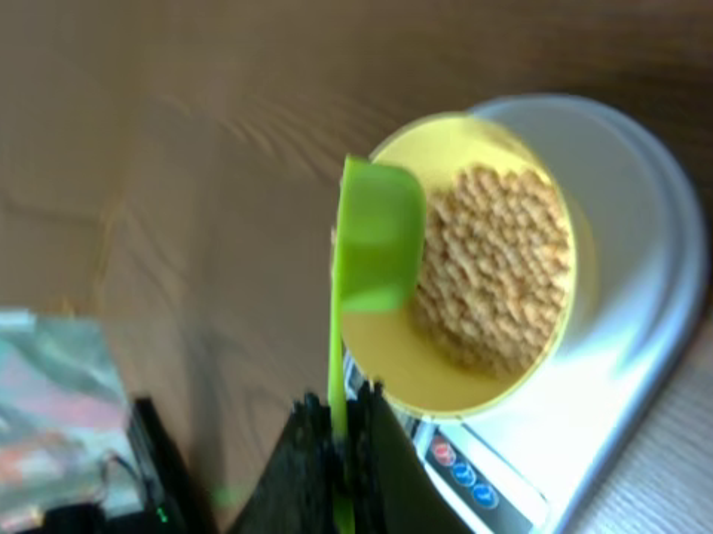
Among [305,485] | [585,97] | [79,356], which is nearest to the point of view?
[305,485]

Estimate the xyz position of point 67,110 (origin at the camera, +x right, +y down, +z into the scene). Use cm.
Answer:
(-47.8, -26.0, 76.3)

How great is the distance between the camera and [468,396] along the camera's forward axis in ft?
0.653

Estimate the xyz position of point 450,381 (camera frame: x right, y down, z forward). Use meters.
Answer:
(0.041, 0.050, 0.214)

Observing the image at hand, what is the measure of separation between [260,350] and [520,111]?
0.314 m

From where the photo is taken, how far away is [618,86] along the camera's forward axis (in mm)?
228

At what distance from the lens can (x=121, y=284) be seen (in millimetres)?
794

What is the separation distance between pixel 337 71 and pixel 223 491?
0.413 metres

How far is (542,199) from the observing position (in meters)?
0.202

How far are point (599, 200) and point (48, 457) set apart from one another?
1.219 m

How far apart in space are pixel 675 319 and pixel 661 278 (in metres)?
0.020

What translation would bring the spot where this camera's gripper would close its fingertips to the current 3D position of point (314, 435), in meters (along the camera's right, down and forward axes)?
(-0.001, -0.007, -0.016)

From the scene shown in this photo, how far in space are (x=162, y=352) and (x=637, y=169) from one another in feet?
1.948

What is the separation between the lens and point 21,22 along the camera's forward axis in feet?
2.233

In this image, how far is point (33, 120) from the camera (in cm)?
74.1

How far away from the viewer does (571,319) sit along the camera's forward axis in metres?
0.156

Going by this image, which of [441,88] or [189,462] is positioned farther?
[189,462]

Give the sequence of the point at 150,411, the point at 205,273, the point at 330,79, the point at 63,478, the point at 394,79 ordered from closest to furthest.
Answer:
the point at 394,79
the point at 330,79
the point at 205,273
the point at 150,411
the point at 63,478

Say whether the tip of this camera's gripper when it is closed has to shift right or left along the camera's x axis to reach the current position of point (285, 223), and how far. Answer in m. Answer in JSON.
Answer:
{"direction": "left", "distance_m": 0.057}

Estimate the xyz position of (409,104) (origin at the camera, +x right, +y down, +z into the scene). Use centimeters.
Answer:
(3.5, -11.0, 32.6)

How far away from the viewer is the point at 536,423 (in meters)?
0.220

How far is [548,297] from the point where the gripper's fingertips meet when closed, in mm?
133

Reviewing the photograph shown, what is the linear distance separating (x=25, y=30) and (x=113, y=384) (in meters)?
0.713

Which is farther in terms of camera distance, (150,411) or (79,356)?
(79,356)

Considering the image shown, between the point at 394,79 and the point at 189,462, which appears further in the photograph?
the point at 189,462

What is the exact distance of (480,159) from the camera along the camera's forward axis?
21.7 centimetres

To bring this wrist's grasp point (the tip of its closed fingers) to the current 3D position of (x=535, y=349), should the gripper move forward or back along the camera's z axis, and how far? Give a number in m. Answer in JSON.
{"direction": "forward", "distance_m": 0.106}
